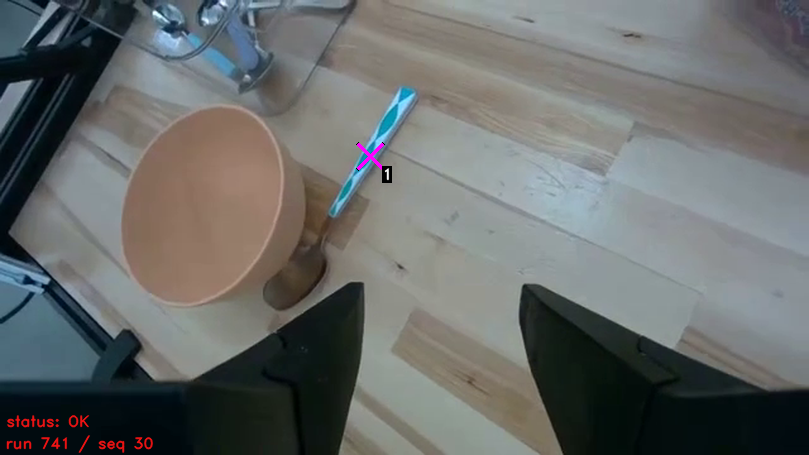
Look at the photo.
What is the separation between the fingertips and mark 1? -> 23.2 centimetres
